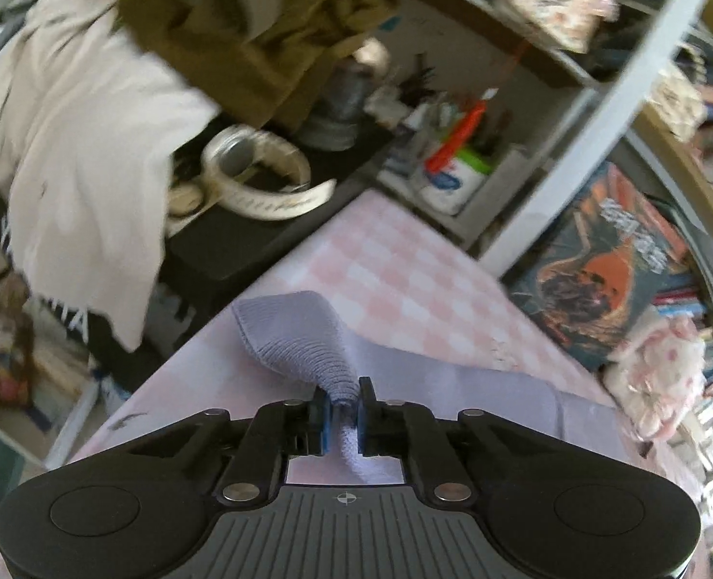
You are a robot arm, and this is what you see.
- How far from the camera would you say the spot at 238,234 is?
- 22.9 cm.
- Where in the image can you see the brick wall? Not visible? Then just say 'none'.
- none
